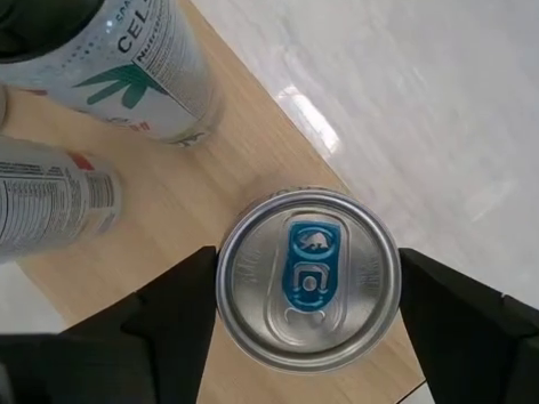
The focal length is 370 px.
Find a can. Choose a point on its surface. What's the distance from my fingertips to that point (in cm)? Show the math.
Where the fingertips would meet: at (310, 264), depth ~ 10.9 cm
Can: at (308, 273), depth ~ 9.9 cm
Forward = object depth - fingertip depth = 9.9 - 10.9 = -1.0 cm
Right of the fingertips ~ -0.1 cm
Down from the fingertips ~ 0.1 cm
Distance = sqrt(forward**2 + right**2 + down**2) = sqrt((-1.0)**2 + (-0.1)**2 + 0.1**2) = 1.0 cm
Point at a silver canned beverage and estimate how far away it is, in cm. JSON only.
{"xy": [95, 49], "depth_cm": 8.8}
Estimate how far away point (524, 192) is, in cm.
27.8
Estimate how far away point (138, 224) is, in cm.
23.8
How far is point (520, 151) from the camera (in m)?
0.278
